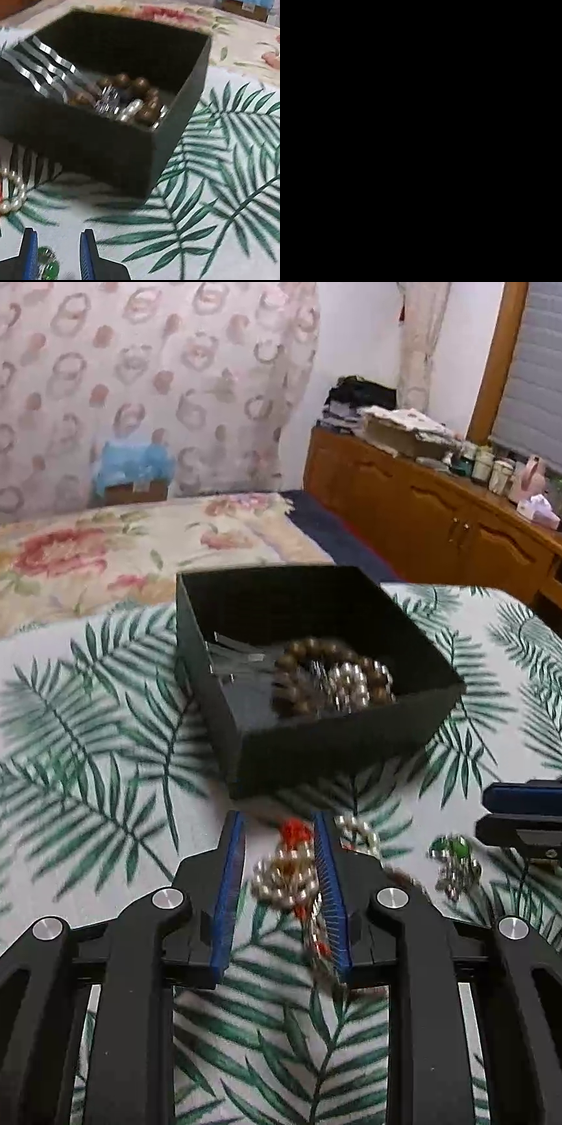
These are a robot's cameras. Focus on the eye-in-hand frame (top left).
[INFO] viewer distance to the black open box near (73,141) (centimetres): 16.5
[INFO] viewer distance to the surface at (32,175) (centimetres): 18.2
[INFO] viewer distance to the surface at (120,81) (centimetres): 22.3
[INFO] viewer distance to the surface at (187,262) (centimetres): 14.7
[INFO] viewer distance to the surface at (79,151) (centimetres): 16.8
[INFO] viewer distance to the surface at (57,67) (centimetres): 20.0
